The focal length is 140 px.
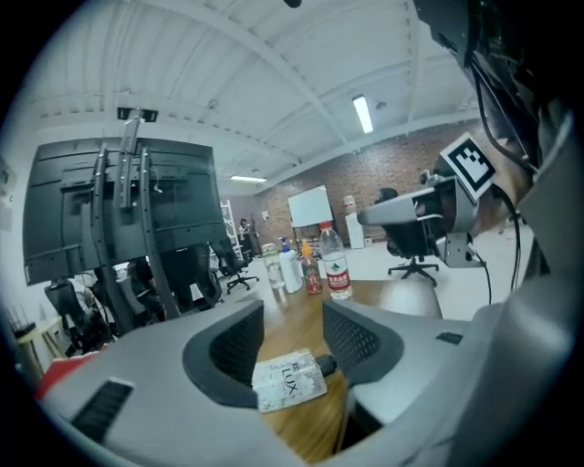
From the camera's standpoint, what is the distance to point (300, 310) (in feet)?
1.209

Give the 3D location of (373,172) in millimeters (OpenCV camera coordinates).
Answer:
(2152, -1508, 3162)

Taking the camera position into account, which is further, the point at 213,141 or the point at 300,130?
the point at 300,130

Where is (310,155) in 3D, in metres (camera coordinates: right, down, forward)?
(0.628, -2.486, 4.235)

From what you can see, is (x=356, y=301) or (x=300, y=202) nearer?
(x=356, y=301)

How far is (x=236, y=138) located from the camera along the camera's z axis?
2390 millimetres

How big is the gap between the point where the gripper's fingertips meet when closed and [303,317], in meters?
0.289

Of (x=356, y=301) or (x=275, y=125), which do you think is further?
(x=275, y=125)

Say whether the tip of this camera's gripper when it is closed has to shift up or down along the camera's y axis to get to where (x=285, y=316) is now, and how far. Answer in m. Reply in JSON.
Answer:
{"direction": "down", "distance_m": 0.196}

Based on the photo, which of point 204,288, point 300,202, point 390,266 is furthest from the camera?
point 300,202

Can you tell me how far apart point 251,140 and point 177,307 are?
3271 millimetres

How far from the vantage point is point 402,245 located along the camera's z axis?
17.0cm

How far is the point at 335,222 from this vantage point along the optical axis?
3.692 metres

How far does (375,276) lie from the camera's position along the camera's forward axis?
1752 mm

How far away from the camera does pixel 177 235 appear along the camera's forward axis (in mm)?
625

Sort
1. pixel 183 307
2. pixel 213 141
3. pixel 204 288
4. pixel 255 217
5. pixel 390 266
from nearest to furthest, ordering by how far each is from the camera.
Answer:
pixel 183 307
pixel 204 288
pixel 390 266
pixel 213 141
pixel 255 217

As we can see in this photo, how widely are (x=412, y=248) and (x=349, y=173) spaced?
400.8cm

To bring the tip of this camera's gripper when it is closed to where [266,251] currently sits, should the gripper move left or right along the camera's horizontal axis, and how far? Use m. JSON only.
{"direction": "left", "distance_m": 0.111}

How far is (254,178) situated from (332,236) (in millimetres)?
4105

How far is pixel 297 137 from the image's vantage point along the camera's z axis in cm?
306.5

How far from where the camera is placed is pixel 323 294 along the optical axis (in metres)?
0.425

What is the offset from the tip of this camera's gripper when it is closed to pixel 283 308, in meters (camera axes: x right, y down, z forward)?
(-0.035, 0.194, 0.287)

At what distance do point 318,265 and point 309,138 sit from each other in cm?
376.4

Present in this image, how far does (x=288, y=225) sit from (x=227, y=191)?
250.4 centimetres

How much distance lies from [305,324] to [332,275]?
0.148 metres

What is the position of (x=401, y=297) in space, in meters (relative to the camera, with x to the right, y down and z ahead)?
(0.287, 0.179, 0.285)

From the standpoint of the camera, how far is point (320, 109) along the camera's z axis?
1.961 meters
